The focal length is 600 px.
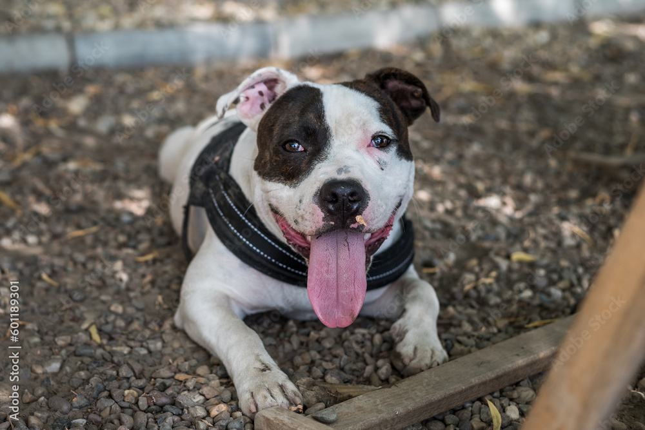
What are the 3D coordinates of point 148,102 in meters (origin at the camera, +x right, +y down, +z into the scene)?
(-1.85, -1.19, 6.42)

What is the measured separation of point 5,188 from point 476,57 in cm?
576

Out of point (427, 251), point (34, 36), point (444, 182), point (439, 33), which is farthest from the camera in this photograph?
point (439, 33)

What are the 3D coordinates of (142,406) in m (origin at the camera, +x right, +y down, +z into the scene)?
(-0.79, 0.85, 2.68)

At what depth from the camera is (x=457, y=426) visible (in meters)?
2.61

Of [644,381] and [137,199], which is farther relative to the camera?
[137,199]

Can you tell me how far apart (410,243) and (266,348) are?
1.02 meters

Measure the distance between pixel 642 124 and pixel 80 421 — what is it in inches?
233

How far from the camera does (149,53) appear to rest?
7145 mm

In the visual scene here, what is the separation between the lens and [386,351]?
10.5 ft

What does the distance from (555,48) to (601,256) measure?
4.97 m

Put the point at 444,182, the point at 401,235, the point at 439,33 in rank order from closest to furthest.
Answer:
the point at 401,235, the point at 444,182, the point at 439,33

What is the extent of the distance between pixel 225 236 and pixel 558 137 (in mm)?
4005

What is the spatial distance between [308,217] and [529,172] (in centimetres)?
319

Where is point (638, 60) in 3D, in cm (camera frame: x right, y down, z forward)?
(411, -201, 785)

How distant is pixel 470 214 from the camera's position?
15.3 feet

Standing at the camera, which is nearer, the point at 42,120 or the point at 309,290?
the point at 309,290

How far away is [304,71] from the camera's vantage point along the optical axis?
7.20 metres

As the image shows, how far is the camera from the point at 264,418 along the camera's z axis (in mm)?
2389

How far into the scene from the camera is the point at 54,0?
25.7 ft

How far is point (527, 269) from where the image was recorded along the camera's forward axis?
4.00 meters

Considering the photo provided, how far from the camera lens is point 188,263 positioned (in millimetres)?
3818

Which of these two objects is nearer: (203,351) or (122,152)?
(203,351)
